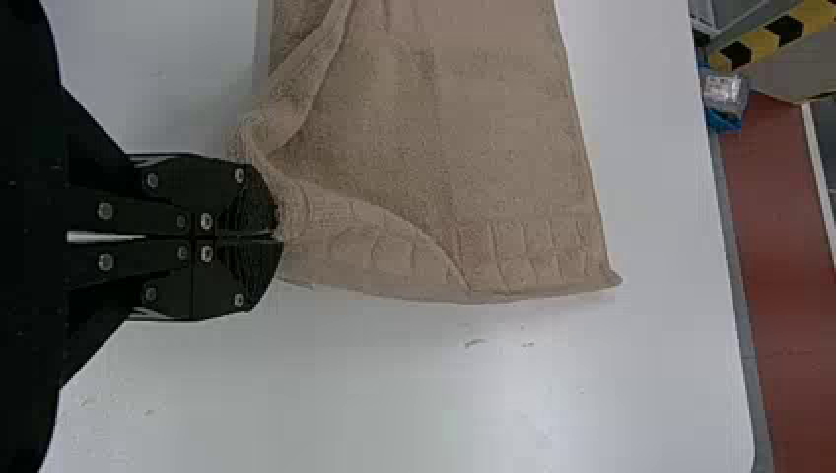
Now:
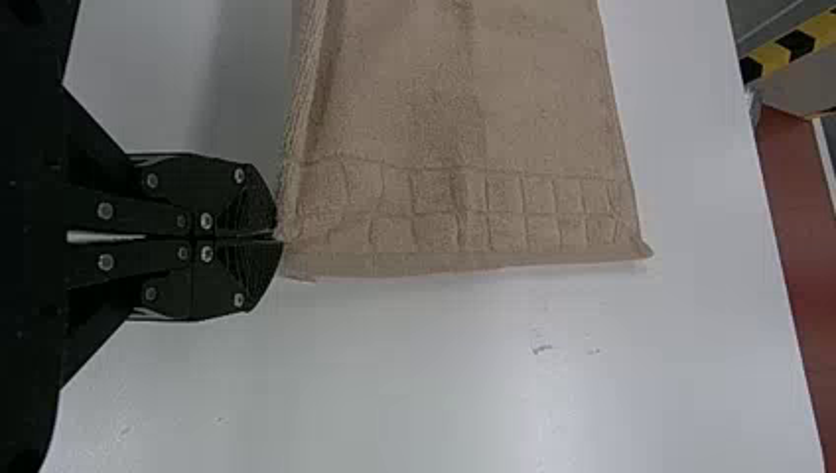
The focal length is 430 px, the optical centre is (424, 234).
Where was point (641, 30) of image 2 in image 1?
[595, 27]
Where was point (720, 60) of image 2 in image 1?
[677, 56]
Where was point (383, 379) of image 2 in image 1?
[312, 374]
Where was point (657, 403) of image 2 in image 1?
[590, 393]
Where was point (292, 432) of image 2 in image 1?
[221, 425]
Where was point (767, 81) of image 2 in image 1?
[756, 67]
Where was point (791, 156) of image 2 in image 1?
[778, 142]
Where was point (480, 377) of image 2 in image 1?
[410, 371]
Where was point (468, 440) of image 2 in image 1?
[396, 430]
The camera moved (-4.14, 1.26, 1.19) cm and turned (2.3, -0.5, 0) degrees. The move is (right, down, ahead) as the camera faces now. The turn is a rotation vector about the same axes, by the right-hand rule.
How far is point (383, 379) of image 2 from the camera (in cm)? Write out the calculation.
In image 1: (312, 374)
Lens distortion: small
With the camera's turn undone = (312, 374) rotated by (-2.3, 0.5, 0) degrees = (314, 393)
Parallax in x = 314 - 383 = -69 px
Pixels from centre = 314 - 424 = -110 px
Depth = (focal length * move right - pixels from centre * move ahead) / parallax = (430 * (-4.14) - (-110) * 1.19) / (-69) = (-1780.2 - (-130.9)) / (-69) = -1649.3 / (-69) = 23.9 cm
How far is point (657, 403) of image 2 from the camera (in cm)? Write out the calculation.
In image 1: (590, 393)
Lens distortion: small
With the camera's turn undone = (590, 393) rotated by (-2.3, 0.5, 0) degrees = (597, 414)
Parallax in x = 597 - 657 = -60 px
Pixels from centre = 597 - 424 = 173 px
Depth = (focal length * move right - pixels from centre * move ahead) / parallax = (430 * (-4.14) - 173 * 1.19) / (-60) = (-1780.2 - 205.87) / (-60) = -1986.07 / (-60) = 33.1 cm
